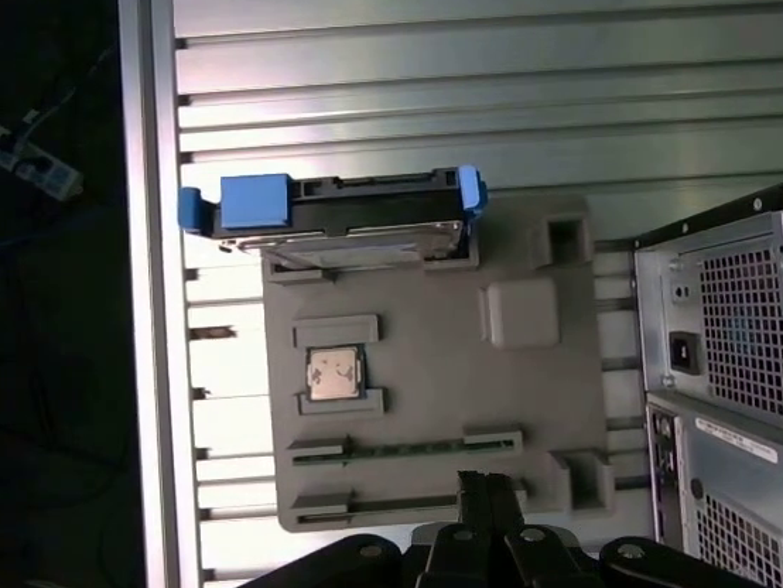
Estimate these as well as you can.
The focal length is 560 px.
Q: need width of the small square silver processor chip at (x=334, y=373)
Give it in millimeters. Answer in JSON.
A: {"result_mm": 35}
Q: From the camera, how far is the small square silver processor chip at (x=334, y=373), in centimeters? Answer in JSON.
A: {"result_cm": 35.6}
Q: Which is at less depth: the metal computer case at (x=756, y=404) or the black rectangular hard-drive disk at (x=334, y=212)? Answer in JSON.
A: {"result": "black rectangular hard-drive disk"}
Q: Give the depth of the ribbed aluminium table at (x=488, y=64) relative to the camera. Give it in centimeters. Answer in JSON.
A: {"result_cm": 38.4}
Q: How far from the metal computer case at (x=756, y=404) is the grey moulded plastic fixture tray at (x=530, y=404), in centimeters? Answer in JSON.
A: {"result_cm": 14.0}
